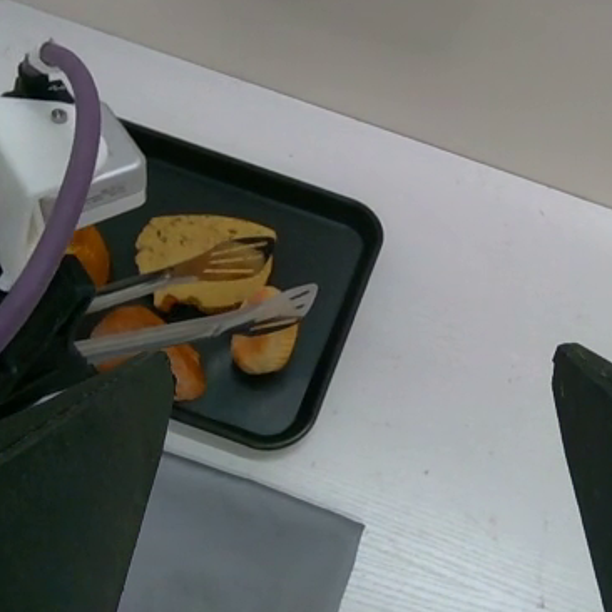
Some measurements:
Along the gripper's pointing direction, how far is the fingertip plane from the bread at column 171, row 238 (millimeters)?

295

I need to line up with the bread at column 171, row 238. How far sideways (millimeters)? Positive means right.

-170

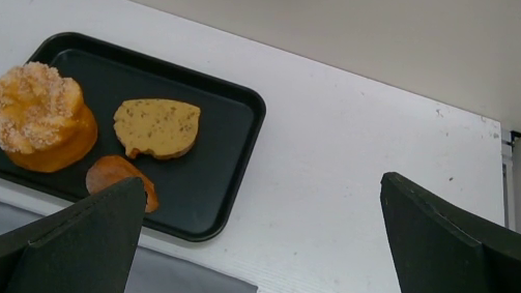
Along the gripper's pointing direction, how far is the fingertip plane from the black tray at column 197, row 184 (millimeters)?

210

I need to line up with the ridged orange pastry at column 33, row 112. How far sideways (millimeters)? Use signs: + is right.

-281

